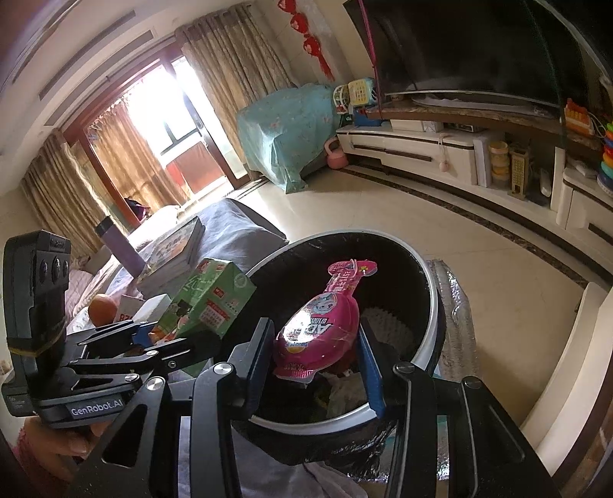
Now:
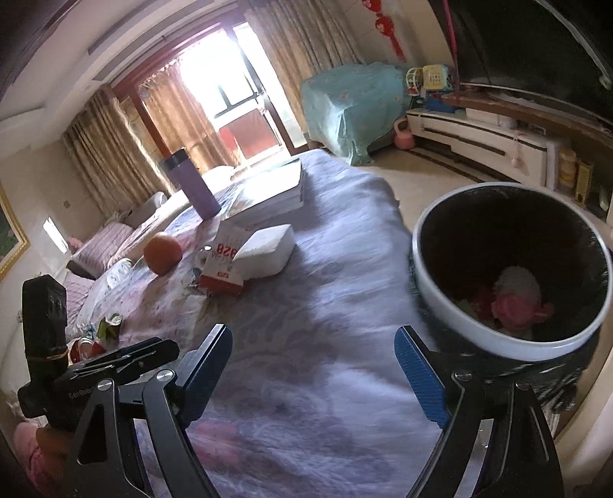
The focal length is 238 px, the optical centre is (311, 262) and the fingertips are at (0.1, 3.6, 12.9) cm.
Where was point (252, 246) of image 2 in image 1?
[138, 316]
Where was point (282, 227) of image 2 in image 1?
[160, 297]
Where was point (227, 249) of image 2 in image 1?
[127, 317]
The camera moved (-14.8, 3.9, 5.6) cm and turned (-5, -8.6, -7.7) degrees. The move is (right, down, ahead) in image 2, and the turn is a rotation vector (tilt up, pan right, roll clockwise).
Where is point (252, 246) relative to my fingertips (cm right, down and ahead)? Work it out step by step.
Match in image 1: (138, 316)
Lens distortion: too large to triangulate
Estimated depth ≈ 25.6 cm
Right of the camera ≈ -6.5 cm
Down from the camera ≈ -1.8 cm
From the fingertips = (right, down, depth) − fingertips = (-6.5, -1.8, 25.6) − (0.1, 3.6, 12.9) = (-6.6, -5.4, 12.7) cm
Would the fingertips close on that exact spot? no
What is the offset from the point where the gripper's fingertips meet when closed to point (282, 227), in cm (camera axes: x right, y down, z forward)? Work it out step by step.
Match in image 1: (160, 297)
Lens distortion: too large to triangulate
Estimated depth ≈ 27.5 cm
Right of the camera = (x − centre x) × depth ÷ focal length = (282 − 311) × 27.5 ÷ 238 = -3.4 cm
Down from the camera = (y − centre y) × depth ÷ focal length = (227 − 262) × 27.5 ÷ 238 = -4.0 cm
From the fingertips = (right, down, depth) − fingertips = (-3.4, -4.0, 27.5) − (0.1, 3.6, 12.9) = (-3.5, -7.6, 14.6) cm
Would the fingertips close on that exact spot? no
